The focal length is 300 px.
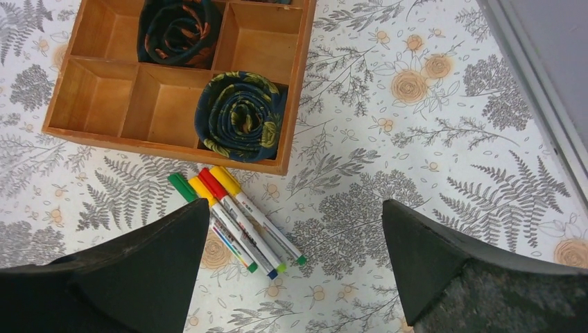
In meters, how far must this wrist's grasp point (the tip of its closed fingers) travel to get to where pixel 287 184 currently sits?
0.182

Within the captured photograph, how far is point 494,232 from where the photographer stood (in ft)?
0.998

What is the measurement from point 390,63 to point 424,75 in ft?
0.135

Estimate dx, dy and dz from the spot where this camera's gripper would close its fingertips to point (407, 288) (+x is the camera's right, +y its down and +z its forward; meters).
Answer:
(0.044, 0.029, -0.033)

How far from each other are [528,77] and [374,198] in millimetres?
216

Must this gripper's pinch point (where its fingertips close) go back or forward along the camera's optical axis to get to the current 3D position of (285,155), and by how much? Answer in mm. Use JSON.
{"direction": "forward", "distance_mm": 151}

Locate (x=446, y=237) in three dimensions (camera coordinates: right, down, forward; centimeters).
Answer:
(4.8, 2.1, 9.5)

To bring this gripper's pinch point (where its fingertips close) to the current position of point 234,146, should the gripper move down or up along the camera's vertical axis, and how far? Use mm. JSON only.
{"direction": "up", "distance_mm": 40}

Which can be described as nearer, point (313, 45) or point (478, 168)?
point (478, 168)

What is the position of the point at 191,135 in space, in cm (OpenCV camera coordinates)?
(-12.2, -4.0, 34.7)

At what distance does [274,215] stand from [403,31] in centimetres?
26.1

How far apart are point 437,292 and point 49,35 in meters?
0.524

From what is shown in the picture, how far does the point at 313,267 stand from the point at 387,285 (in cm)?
7.7

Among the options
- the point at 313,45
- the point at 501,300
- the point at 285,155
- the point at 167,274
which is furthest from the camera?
the point at 313,45

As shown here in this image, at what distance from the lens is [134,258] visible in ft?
0.269

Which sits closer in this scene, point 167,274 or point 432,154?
point 167,274

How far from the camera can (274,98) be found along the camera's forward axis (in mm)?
290

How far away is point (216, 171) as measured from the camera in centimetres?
32.9

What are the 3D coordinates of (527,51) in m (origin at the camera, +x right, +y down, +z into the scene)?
(0.256, -0.131, 0.330)

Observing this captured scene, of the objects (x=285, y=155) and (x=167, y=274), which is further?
(x=285, y=155)

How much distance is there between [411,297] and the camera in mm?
112

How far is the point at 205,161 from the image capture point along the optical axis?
0.323m

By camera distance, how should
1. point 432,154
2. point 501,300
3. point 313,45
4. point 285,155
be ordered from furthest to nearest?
point 313,45
point 432,154
point 285,155
point 501,300

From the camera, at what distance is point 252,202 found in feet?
1.085

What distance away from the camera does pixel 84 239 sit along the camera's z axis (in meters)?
0.339

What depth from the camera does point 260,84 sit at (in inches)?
11.77

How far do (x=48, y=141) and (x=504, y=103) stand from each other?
535mm
